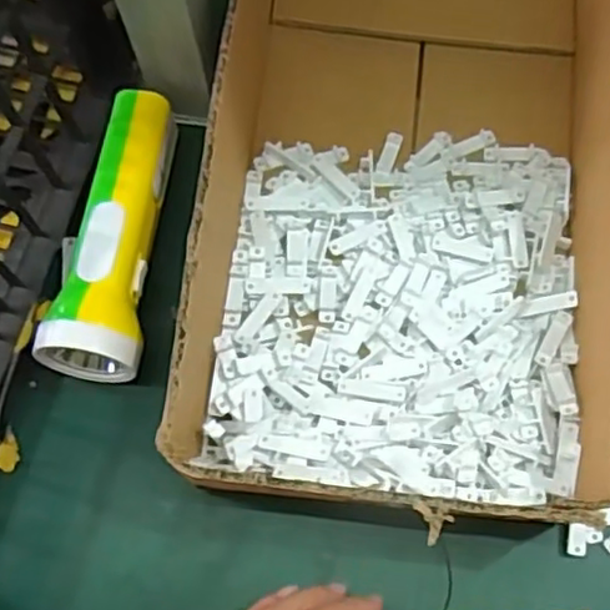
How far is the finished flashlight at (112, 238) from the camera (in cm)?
43.3
